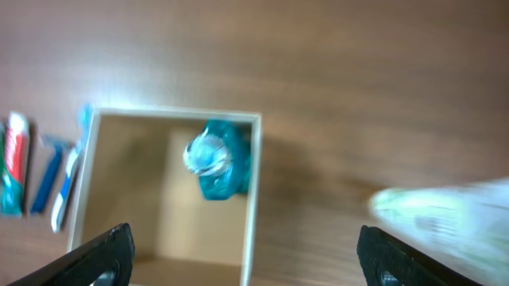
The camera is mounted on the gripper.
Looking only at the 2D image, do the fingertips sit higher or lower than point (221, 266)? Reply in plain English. In the 2D image, the fingertips appear higher than point (221, 266).
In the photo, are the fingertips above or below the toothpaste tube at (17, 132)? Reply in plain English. The fingertips appear below the toothpaste tube at (17, 132) in the photo.
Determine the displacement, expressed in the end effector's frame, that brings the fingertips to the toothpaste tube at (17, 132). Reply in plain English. It's 34.8 cm to the left, 7.2 cm down and 27.4 cm forward.
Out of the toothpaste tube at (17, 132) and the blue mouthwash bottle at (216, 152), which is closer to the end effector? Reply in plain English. Closer one's the blue mouthwash bottle.
